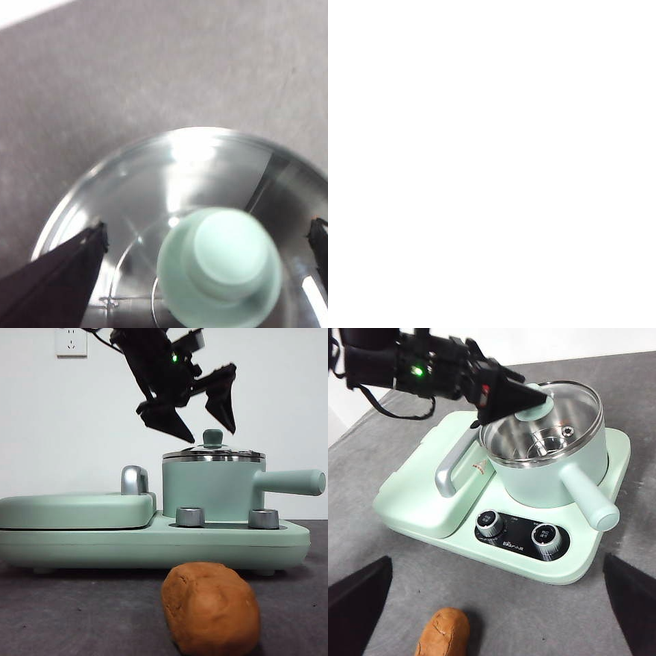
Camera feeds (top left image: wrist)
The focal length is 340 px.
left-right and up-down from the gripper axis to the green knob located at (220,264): 3 millimeters right and 6 millimeters down
